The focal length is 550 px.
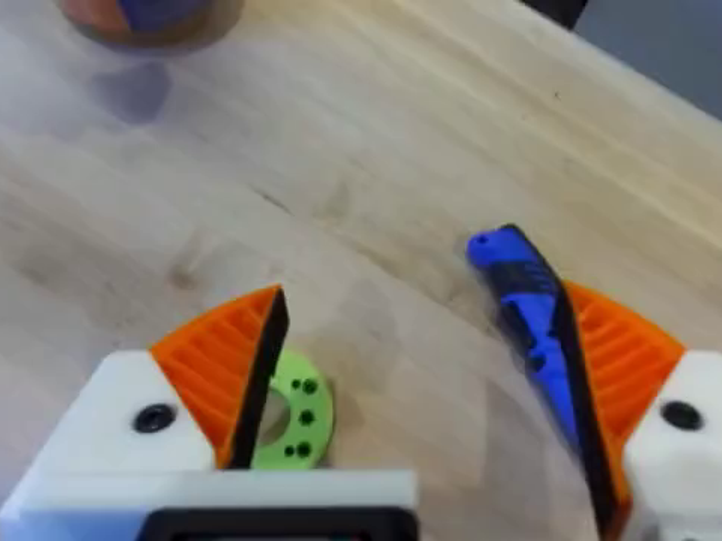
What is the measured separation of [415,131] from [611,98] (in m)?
0.192

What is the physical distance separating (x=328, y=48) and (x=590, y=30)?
1191 millimetres

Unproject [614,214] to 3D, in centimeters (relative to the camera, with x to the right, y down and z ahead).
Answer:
(21.1, -4.7, 44.0)

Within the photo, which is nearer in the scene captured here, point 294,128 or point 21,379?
point 21,379

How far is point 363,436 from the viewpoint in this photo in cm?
36.2

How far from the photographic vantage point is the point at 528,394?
1.252 ft

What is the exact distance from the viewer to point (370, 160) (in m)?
0.433

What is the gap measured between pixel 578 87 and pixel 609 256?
0.544 ft

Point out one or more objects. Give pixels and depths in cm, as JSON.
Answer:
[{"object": "blue screwdriver", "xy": [527, 301], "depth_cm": 36.7}]

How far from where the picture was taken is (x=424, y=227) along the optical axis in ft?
1.371

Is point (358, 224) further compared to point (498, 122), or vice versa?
point (498, 122)

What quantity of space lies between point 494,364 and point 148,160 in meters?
0.290

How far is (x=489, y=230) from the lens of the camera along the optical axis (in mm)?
423

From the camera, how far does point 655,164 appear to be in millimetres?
463

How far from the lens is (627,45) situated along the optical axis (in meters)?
1.351

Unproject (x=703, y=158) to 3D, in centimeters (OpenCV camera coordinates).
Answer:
(30.9, -10.2, 47.0)

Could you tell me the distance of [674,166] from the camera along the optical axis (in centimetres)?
46.4

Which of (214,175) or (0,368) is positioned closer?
(0,368)
